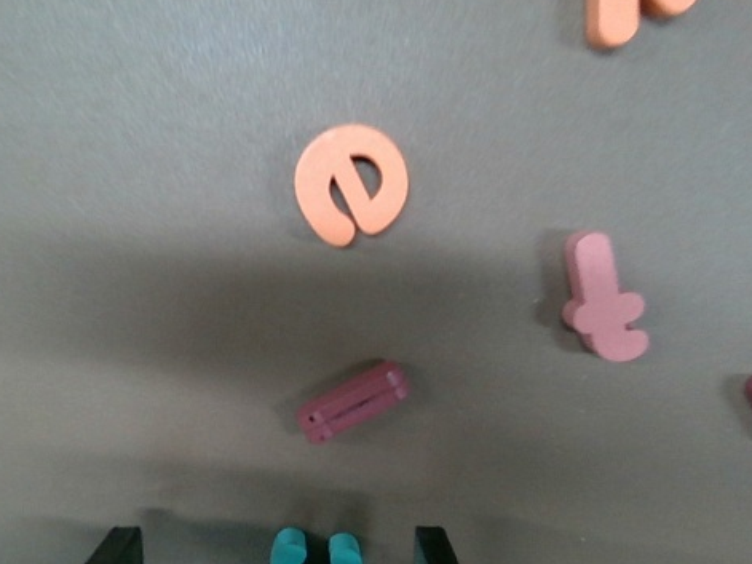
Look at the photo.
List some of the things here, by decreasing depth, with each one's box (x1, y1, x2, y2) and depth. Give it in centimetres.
1. dark pink plastic piece: [297, 361, 409, 444]; 15.3 cm
2. orange letter: [294, 125, 409, 248]; 14.0 cm

